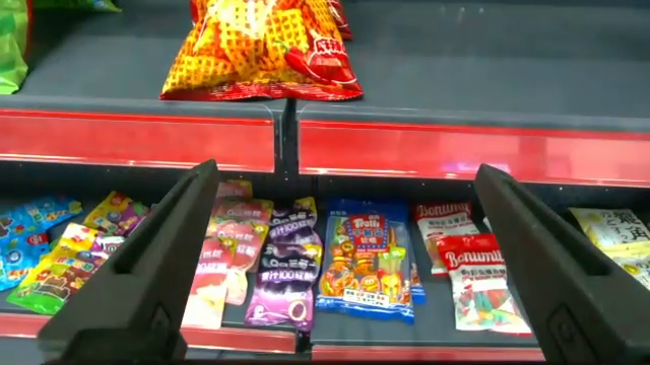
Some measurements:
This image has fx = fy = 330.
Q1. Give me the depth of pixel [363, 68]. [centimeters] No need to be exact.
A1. 30 cm

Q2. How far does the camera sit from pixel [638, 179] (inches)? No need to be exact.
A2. 10 in

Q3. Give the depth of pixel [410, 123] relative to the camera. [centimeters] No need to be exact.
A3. 24 cm

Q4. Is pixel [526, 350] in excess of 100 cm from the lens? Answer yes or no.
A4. no

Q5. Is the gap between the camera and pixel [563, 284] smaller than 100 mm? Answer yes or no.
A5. yes

